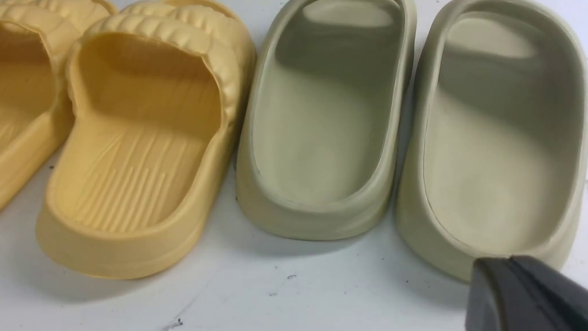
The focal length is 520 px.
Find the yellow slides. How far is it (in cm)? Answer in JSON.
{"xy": [135, 148], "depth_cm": 30.3}
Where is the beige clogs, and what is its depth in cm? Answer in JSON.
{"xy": [494, 130], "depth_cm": 30.4}
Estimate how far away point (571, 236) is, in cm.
24.7
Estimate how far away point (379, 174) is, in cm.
26.8
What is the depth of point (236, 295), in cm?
25.6
